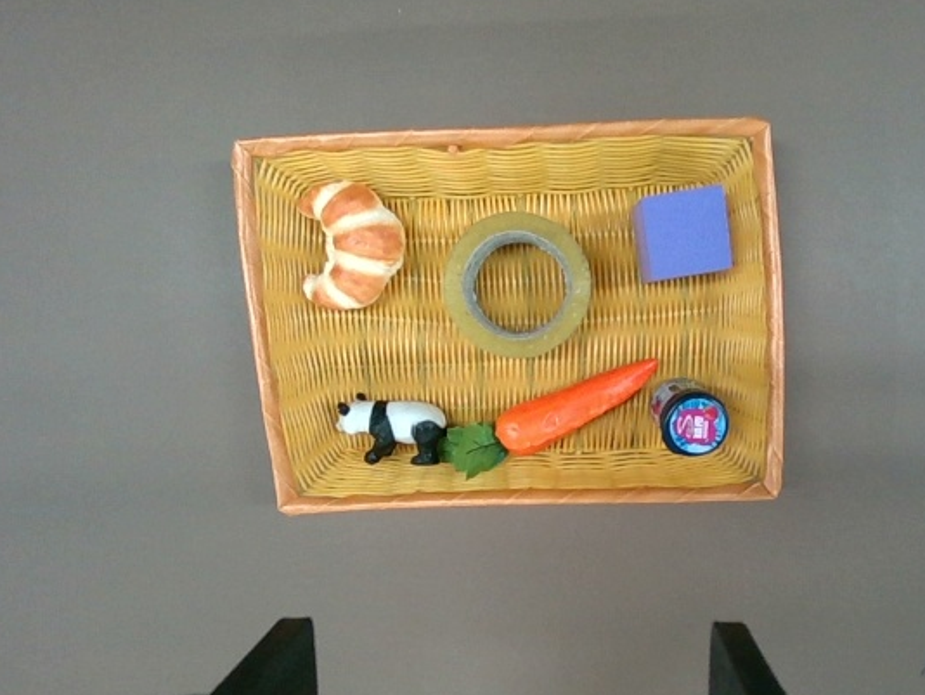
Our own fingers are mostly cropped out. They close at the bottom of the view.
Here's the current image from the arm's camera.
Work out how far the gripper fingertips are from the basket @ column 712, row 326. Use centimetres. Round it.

44 centimetres

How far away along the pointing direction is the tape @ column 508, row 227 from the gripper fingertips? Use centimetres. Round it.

36 centimetres

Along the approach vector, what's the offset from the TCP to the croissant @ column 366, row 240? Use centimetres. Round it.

36 centimetres

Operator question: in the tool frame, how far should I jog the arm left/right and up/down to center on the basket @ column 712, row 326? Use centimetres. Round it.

Right 14 centimetres, up 9 centimetres

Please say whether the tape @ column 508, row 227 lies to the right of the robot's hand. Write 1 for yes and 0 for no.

0

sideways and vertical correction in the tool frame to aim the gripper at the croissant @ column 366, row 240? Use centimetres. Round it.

Left 13 centimetres, up 16 centimetres

